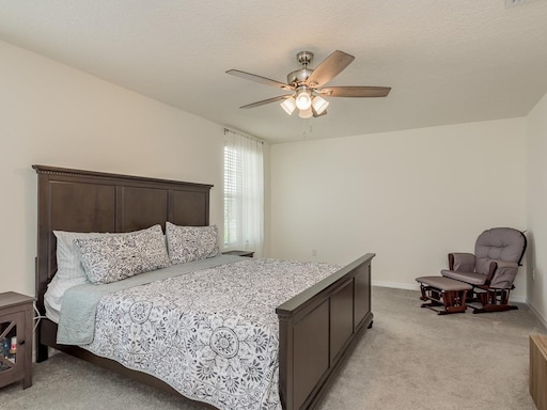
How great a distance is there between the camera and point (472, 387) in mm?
2239

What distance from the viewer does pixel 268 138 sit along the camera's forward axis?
570 cm

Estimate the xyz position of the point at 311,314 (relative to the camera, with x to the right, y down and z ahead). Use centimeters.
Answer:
(23, 65, 191)

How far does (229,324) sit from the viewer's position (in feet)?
5.68

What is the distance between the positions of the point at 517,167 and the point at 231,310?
4.55 meters

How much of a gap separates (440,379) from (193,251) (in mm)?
2535

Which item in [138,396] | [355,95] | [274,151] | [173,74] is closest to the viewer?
[138,396]

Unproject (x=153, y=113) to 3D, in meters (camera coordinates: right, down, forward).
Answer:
(-1.40, -1.06, 3.78)

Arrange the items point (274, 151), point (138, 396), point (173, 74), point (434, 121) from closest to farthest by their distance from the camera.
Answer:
point (138, 396) < point (173, 74) < point (434, 121) < point (274, 151)

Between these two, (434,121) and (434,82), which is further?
(434,121)

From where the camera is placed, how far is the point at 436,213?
488cm

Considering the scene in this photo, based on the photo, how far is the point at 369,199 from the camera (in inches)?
210

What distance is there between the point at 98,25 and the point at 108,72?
854mm

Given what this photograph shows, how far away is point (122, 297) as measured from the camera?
219 centimetres

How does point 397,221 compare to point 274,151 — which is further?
point 274,151

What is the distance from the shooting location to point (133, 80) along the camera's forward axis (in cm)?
323

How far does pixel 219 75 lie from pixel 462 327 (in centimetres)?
356

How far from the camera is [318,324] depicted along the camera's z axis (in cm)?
203

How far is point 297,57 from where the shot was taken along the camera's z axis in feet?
8.50

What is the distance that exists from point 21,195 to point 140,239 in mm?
969

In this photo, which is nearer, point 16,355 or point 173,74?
point 16,355

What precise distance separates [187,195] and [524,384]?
12.0ft

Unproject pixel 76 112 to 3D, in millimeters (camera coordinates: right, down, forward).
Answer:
(-1835, -859, 3026)
